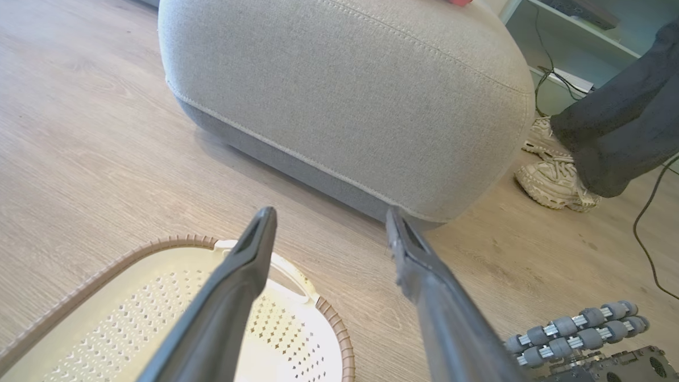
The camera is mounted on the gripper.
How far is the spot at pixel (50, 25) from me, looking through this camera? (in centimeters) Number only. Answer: 65.8
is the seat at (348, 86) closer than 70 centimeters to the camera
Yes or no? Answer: yes
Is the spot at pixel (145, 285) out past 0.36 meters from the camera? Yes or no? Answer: no
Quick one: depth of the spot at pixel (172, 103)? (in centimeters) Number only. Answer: 61.7
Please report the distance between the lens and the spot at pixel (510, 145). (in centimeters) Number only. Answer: 36.6
